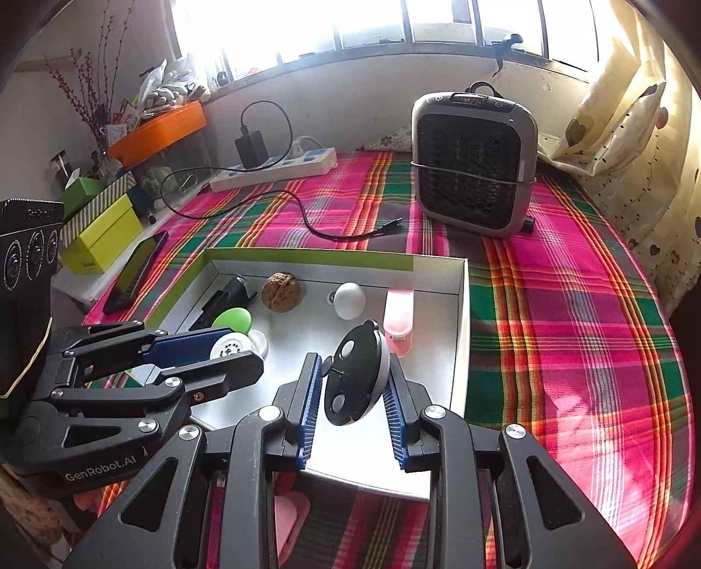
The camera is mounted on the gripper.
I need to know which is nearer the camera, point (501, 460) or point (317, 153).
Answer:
point (501, 460)
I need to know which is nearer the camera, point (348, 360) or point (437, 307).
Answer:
point (348, 360)
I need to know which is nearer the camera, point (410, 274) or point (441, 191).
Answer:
point (410, 274)
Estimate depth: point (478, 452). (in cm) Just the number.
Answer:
6
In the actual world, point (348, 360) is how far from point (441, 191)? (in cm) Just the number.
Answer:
19
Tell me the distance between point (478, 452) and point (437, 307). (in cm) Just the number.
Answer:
13
